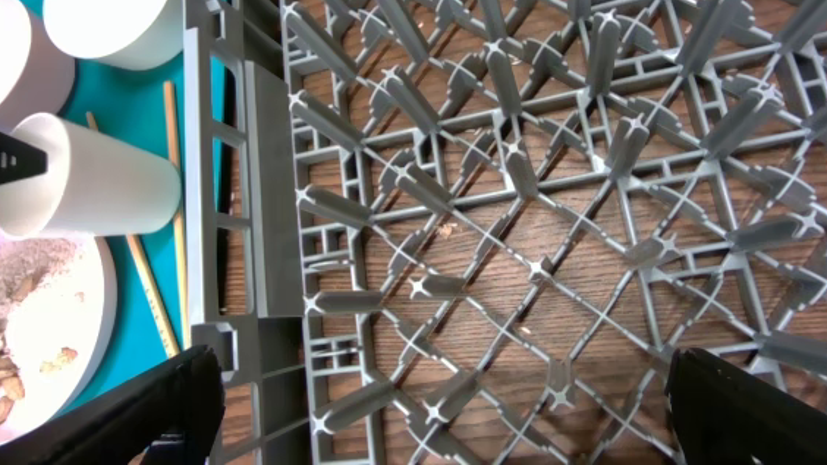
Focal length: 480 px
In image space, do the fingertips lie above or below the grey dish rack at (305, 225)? below
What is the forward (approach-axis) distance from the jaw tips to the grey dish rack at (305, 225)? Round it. roughly 21 cm
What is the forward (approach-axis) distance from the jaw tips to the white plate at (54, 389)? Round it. roughly 18 cm
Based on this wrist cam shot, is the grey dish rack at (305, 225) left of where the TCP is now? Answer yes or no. yes
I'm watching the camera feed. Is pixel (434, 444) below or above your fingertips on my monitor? below
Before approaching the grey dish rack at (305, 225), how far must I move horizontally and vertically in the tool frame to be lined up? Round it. 9 cm to the left and 8 cm down
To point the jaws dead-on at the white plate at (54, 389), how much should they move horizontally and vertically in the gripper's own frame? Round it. 29 cm to the left and 20 cm down
